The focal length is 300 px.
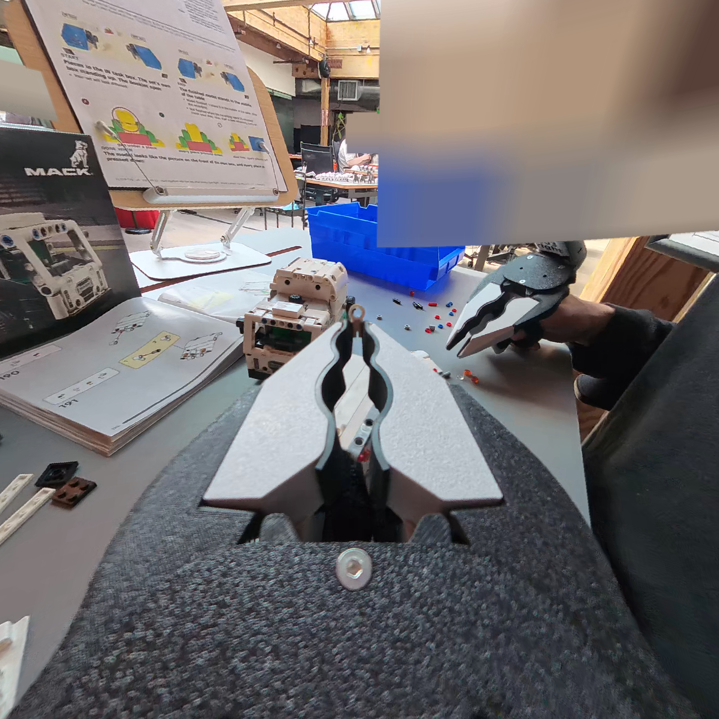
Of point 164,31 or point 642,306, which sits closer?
point 164,31

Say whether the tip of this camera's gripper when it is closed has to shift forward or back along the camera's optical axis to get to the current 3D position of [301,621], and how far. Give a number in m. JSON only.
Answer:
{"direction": "back", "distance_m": 0.109}

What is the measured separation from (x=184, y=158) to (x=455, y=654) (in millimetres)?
594

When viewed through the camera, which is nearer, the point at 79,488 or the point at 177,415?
the point at 79,488

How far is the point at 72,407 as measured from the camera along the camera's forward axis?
24.7 centimetres

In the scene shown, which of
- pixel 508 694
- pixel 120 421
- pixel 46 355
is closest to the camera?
pixel 508 694

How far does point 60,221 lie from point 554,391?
559 millimetres

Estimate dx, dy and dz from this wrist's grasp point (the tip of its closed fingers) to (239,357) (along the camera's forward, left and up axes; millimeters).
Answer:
(183, 134, -13)

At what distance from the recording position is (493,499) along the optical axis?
2.54 inches

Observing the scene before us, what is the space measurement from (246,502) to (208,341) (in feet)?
1.016

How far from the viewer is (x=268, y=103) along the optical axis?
55.4cm

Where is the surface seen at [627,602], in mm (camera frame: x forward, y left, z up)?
(195, -174, -158)

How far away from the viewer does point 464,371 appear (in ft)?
1.162

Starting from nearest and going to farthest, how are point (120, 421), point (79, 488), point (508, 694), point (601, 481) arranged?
point (508, 694) < point (79, 488) < point (120, 421) < point (601, 481)

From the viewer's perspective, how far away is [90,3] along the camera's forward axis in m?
0.382

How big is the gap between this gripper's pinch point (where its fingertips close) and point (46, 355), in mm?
344

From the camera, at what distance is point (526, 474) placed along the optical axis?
0.069m

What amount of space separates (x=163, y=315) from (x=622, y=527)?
482 mm

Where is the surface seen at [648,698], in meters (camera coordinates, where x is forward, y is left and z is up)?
(0.040, -0.039, -0.045)

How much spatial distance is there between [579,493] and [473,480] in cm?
23.5

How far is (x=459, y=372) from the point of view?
1.181 feet

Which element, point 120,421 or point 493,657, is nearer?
point 493,657

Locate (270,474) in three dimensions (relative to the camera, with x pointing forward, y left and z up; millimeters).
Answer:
(69, 20, -26)

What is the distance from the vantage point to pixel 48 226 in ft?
0.986

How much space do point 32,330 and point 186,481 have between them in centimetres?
39.0

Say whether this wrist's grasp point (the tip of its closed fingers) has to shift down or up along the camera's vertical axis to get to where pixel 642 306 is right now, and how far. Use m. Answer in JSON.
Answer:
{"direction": "up", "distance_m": 0.112}

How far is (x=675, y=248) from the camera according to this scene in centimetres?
55.3
